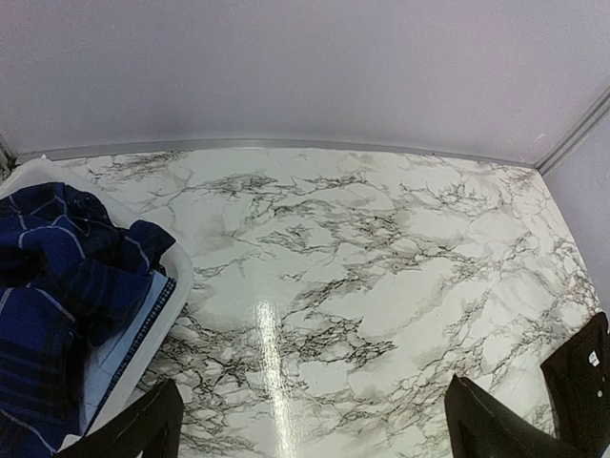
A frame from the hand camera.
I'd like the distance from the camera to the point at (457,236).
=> 48.7 centimetres.
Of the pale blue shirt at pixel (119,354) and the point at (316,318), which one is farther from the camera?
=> The point at (316,318).
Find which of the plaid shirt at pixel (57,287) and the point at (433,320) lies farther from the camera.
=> The point at (433,320).
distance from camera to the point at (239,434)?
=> 28.5 centimetres.
